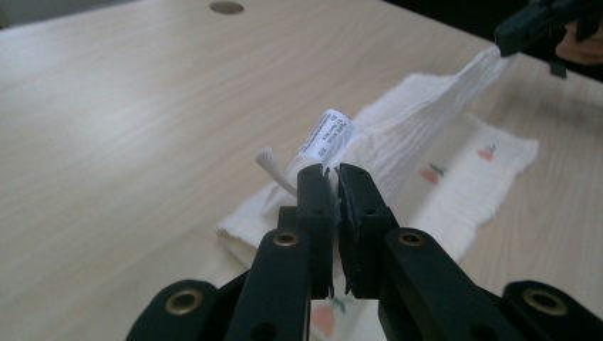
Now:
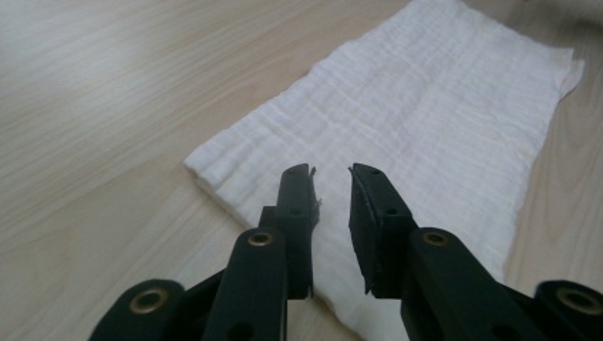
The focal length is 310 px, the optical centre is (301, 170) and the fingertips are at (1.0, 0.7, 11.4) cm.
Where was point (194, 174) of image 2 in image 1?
[225, 235]
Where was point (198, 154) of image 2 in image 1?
[228, 218]
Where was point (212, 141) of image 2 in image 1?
[239, 209]
